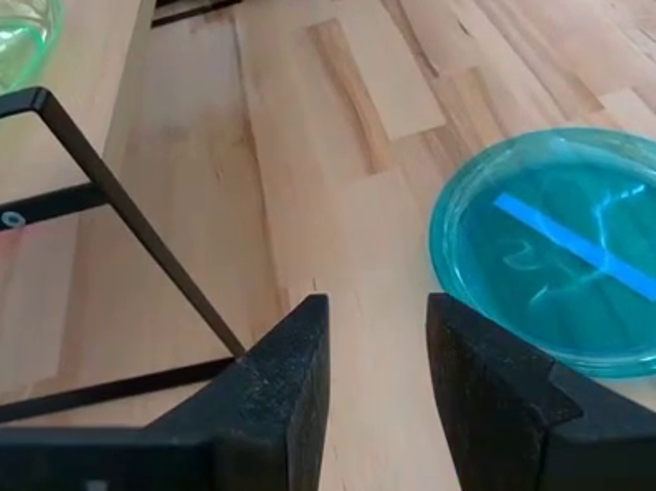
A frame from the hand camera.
<question>The green plate near column 595, row 245, left of the hand or right of it?</question>
<answer>right</answer>
<question>How far past the fingertips, in the pointing direction, is the green plate near column 595, row 245 (centimetres)?</question>
<answer>about 16.6 cm</answer>
